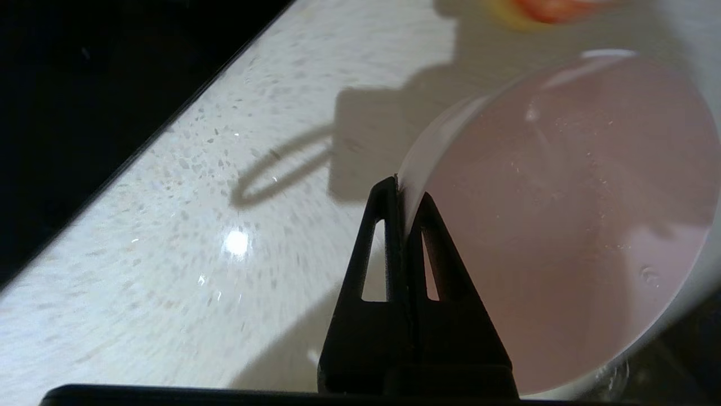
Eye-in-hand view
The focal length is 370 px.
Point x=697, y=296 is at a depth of 26 cm.
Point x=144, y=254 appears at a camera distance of 21 cm.
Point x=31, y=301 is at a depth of 21 cm.
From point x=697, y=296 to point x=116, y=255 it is 38 cm.
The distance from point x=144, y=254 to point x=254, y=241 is 6 cm.
